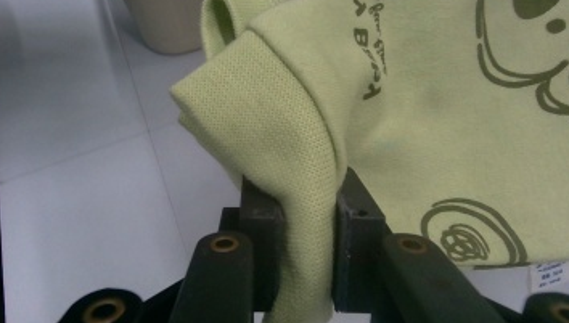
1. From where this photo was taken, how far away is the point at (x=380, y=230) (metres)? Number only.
0.076
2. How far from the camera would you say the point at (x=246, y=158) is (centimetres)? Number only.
8.3
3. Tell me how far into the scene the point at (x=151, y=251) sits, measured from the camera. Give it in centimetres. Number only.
20.7
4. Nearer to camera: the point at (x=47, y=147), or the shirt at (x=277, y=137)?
shirt at (x=277, y=137)
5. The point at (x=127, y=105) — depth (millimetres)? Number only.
257
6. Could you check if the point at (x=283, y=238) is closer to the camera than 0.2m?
Yes
